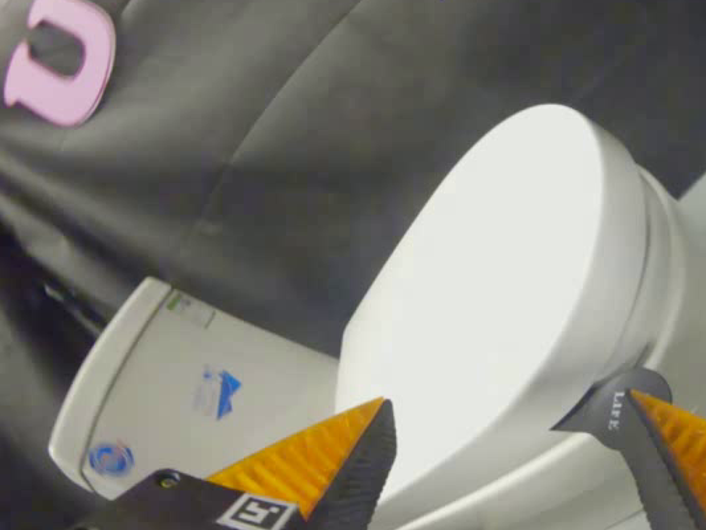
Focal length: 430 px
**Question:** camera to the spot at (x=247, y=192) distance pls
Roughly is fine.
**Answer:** I'd say 0.74 meters.

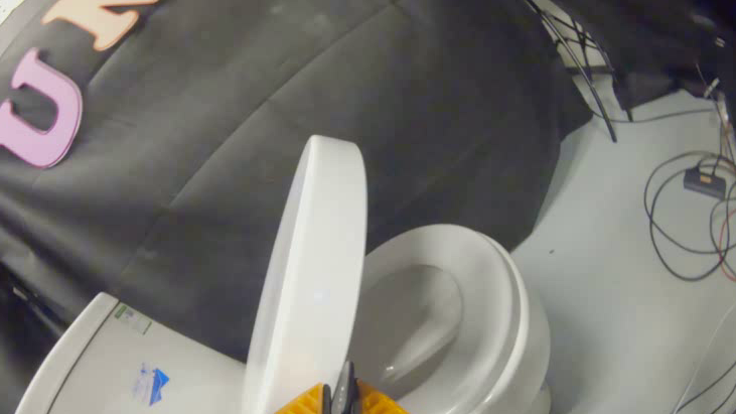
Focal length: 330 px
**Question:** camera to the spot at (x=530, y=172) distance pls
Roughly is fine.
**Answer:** I'd say 0.73 meters.

